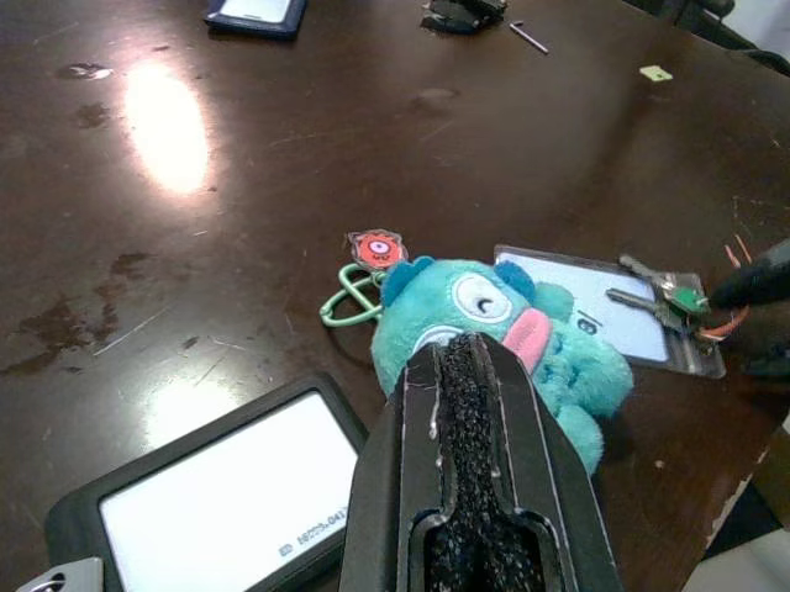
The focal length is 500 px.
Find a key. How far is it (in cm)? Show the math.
Pixel: (659, 308)
Edge pixels: (614, 289), (688, 325)
Apparent size = √((688 − 614)² + (325 − 289)²) = 82 px
Actual size ≈ 3.8 cm
Distance = focal length × actual size / apparent size = 500 × 3.8 / 82 = 23.2 cm
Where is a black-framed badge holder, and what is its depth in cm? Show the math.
Pixel: (681, 354)
Edge pixels: (528, 249), (722, 376)
Apparent size = √((722 − 528)² + (376 − 249)²) = 232 px
Actual size ≈ 10.7 cm
Distance = focal length × actual size / apparent size = 500 × 10.7 / 232 = 23.1 cm
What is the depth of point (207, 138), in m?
0.293
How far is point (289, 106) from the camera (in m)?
0.322
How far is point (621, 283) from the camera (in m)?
0.253
